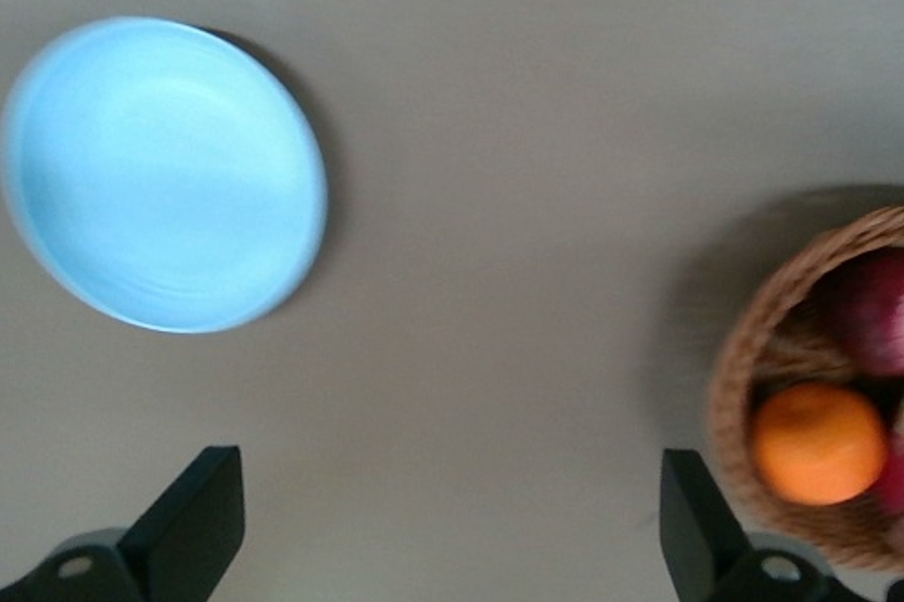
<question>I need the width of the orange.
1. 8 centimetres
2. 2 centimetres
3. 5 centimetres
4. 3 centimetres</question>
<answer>1</answer>
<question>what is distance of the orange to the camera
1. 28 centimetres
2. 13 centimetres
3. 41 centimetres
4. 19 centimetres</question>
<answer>3</answer>
